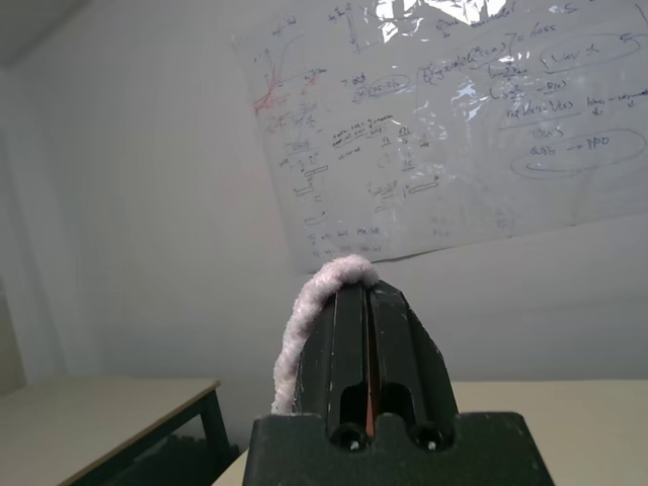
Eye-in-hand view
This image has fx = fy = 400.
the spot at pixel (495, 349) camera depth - 113.3 cm.
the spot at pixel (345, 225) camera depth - 124.3 cm.
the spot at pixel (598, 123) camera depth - 93.8 cm.
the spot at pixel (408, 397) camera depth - 7.5 cm.
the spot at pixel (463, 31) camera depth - 101.0 cm.
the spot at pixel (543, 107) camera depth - 97.6 cm.
